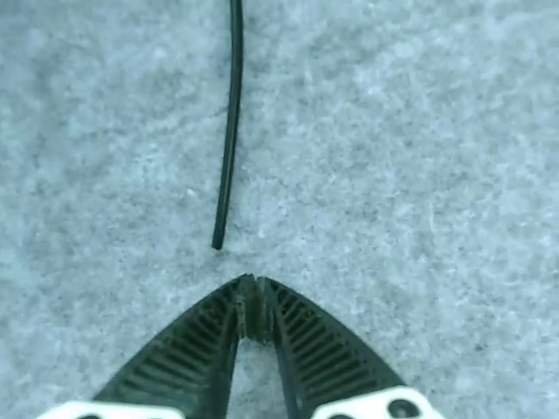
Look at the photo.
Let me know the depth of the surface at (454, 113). 11.2 cm.
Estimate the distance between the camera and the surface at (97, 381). 13.1 cm.
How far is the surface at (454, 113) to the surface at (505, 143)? 1.7 cm.
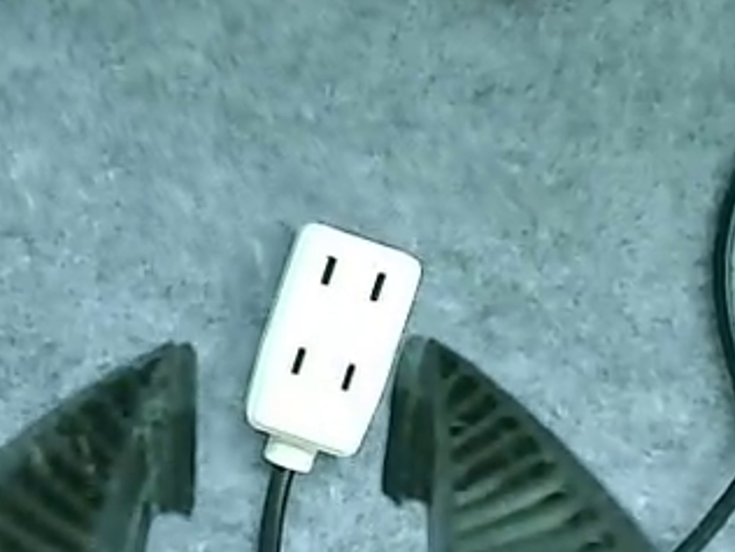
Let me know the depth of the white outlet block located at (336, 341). 24.2 cm.
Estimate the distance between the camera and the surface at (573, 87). 26.8 cm.
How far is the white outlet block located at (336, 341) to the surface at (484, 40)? 8.6 cm.
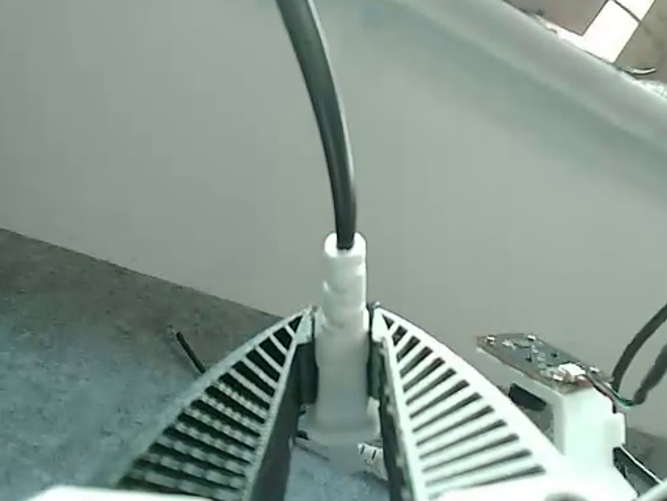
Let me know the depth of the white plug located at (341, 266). 12.0 cm.
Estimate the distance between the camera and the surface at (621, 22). 45.5 cm.
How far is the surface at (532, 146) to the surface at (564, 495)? 38.3 cm.
